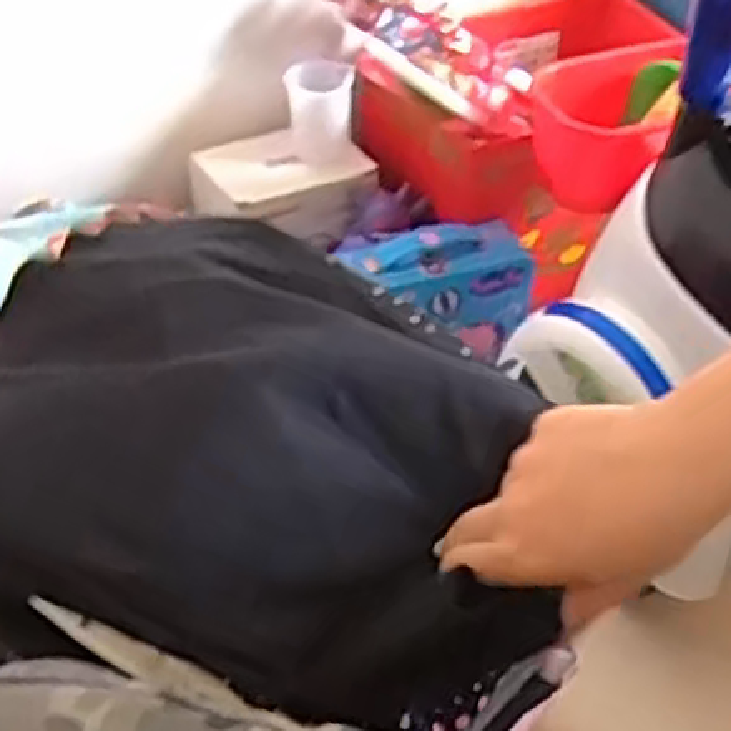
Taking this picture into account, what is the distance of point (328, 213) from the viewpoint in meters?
1.02

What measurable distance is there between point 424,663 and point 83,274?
0.908 feet

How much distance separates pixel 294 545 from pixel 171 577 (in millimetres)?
54

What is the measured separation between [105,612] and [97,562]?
0.071 ft

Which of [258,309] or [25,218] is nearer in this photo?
[258,309]

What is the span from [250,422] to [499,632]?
14.5 centimetres

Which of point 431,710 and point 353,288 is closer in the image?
point 431,710

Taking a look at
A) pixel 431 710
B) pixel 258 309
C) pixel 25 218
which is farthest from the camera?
pixel 25 218

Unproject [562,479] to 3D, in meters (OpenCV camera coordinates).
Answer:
(0.072, 0.042, 0.407)

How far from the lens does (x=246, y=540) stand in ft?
1.62

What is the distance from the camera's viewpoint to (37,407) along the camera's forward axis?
501mm

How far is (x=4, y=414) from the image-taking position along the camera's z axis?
1.641ft

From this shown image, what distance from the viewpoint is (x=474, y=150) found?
95.6 cm

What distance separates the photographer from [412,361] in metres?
0.54

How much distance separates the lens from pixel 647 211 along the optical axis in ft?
2.49

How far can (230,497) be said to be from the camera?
1.634 feet

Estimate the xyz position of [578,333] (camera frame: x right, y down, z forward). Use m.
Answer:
(0.146, -0.022, 0.770)

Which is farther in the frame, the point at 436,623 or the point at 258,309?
the point at 258,309

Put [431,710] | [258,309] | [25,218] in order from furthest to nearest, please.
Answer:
1. [25,218]
2. [258,309]
3. [431,710]

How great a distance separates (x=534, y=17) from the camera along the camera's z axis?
111.3cm

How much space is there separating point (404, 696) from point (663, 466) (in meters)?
0.17

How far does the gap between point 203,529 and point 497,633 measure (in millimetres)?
137

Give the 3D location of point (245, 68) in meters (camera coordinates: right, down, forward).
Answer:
(-0.109, -0.269, 1.075)
